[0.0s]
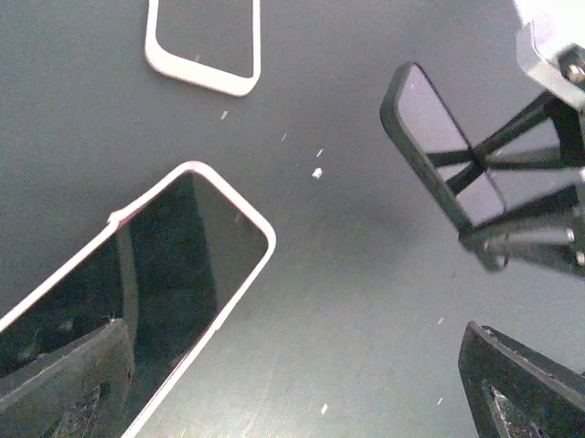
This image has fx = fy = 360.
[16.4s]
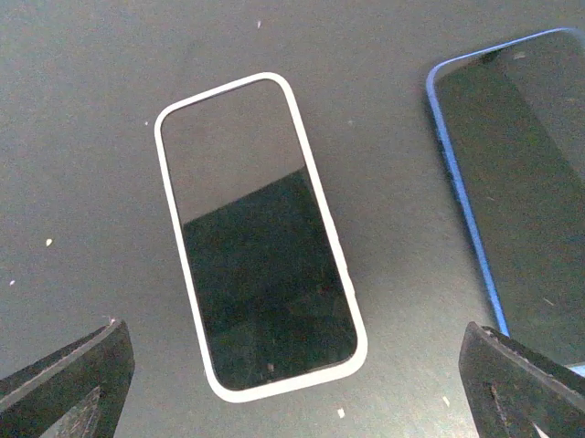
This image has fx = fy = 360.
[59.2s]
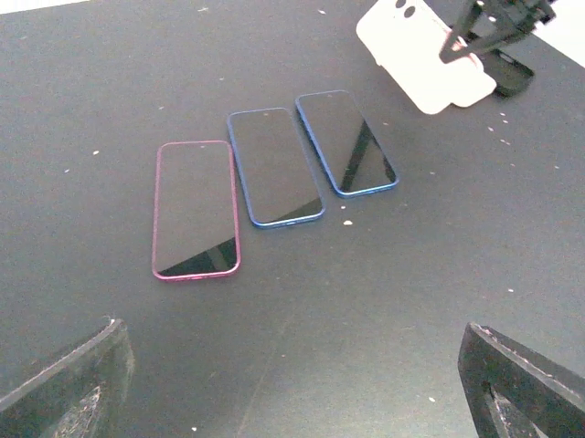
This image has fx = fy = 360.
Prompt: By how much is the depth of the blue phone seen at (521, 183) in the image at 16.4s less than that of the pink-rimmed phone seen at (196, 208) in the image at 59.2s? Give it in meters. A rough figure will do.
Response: 0.18

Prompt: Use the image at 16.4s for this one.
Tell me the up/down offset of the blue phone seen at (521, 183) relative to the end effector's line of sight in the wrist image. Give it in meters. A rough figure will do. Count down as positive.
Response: -0.02

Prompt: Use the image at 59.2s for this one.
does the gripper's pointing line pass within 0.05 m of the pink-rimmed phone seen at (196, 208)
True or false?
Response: False

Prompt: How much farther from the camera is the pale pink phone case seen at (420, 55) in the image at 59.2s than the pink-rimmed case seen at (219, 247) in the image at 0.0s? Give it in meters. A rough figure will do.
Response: 0.22

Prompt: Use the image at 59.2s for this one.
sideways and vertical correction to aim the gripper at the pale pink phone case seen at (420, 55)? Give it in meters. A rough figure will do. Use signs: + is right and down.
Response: [0.15, -0.07]

